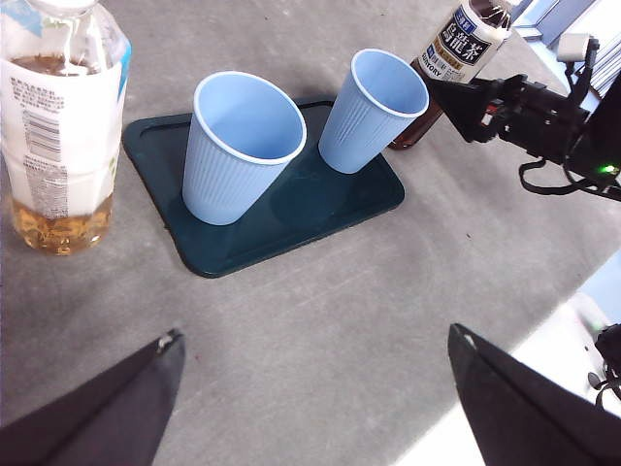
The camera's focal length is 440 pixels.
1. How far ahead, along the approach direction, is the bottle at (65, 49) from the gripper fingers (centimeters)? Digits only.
10.5
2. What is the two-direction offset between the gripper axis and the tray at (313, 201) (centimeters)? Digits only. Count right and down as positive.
(-0.5, 5.5)
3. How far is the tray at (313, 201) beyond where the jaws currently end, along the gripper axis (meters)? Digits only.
0.326
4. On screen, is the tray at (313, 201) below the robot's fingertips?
no
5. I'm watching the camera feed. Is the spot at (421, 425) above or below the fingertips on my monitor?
below
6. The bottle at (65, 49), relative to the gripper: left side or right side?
left
